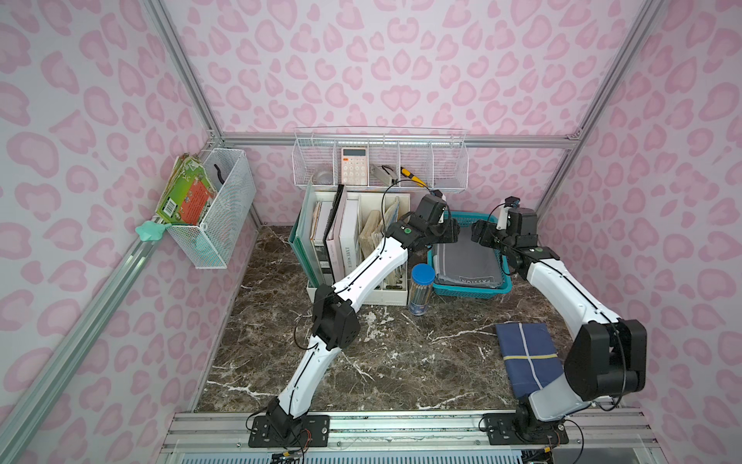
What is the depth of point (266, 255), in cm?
113.7
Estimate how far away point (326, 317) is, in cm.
61.2
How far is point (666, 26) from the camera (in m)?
0.70
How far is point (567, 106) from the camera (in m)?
0.91
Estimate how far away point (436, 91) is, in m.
0.88
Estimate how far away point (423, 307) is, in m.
0.92
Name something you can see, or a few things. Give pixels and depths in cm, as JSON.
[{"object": "mint green clip", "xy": [147, 232], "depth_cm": 63.3}, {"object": "green folder", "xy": [303, 240], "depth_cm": 77.6}, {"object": "green red booklet", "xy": [188, 191], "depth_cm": 74.5}, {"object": "clear dome in shelf", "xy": [325, 178], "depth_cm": 99.9}, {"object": "grey stapler", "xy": [384, 173], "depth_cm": 100.9}, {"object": "pink calculator", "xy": [354, 159], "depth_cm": 96.5}]
